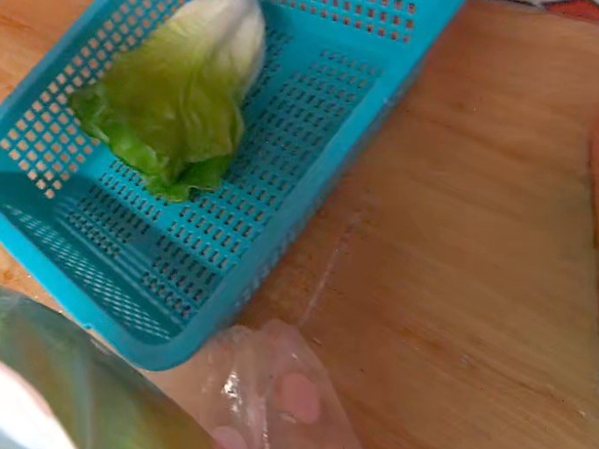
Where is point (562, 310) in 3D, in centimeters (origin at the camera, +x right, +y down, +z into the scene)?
(14.4, 4.5, 44.0)

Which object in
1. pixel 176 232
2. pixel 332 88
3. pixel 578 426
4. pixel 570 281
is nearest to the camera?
pixel 578 426

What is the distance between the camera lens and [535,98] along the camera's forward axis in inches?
20.06

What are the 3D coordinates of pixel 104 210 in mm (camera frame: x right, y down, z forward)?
(-172, -10, 512)

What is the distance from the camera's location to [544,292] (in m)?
0.445

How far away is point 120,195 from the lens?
1.691 feet

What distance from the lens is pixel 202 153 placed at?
1.484 feet

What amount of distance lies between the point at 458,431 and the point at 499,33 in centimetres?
29.2

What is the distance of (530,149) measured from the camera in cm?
49.2

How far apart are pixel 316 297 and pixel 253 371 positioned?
0.240 feet

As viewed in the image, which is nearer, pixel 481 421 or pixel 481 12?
pixel 481 421

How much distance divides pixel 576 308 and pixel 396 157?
141mm

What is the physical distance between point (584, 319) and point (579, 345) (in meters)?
0.015

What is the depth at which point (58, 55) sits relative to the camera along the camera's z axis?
468mm

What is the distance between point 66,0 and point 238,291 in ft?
1.598

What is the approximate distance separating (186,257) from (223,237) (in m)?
0.033

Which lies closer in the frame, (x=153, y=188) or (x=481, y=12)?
(x=153, y=188)

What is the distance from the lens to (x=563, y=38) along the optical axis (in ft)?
1.738

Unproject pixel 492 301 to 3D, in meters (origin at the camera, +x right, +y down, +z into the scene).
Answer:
(0.110, 0.043, 0.445)

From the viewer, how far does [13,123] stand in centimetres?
45.5

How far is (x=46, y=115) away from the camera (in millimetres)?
478

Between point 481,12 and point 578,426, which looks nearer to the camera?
point 578,426

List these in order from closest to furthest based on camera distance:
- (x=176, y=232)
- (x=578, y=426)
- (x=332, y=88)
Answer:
(x=578, y=426)
(x=176, y=232)
(x=332, y=88)
